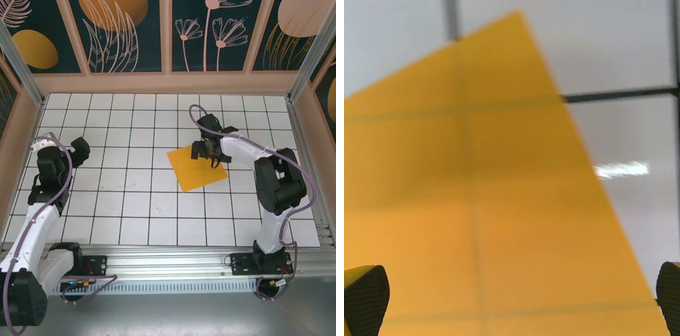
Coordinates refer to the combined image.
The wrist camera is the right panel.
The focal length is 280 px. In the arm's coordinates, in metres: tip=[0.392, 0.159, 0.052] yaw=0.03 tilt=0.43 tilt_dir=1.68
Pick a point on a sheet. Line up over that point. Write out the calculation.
Sheet: at (467, 214)
Where the gripper would land: (524, 243)
Offset right in the image ~ -0.027 m
Offset up in the image ~ 0.015 m
Image right, in the arm's axes = (cos(yaw), sin(yaw)) = (cos(0.03), sin(0.03)) = (1.000, 0.030)
Image up, in the arm's axes = (-sin(yaw), cos(yaw)) = (-0.030, 1.000)
Move = offset right * image right + offset up * image up = -0.027 * (1.000, 0.030) + 0.015 * (-0.030, 1.000) = (-0.027, 0.014) m
Goal = tip + move = (0.392, 0.159) + (-0.027, 0.014) = (0.365, 0.173) m
Distance to move = sqrt((-0.027)**2 + 0.014**2) = 0.030 m
Lined up to begin with (within 0.02 m)? 0.030 >= 0.02, so no
